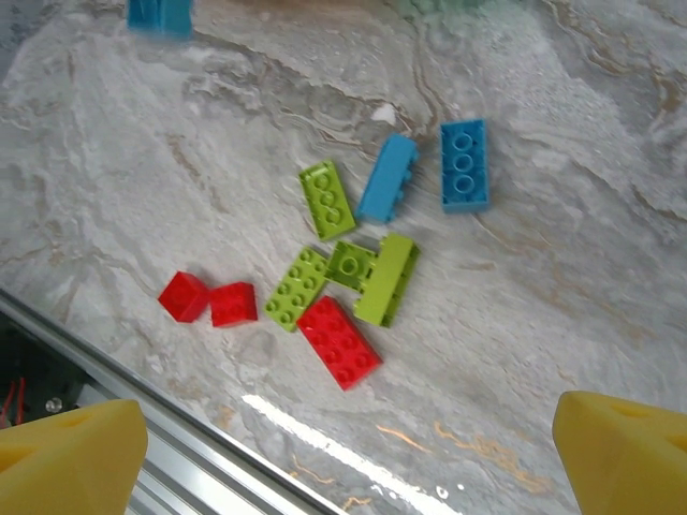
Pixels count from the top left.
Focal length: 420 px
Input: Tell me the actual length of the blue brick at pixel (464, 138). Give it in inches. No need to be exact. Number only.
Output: 3
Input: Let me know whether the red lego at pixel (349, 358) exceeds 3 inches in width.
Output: no
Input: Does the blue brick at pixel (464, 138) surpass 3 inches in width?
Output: no
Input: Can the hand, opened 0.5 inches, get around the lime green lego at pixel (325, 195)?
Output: no
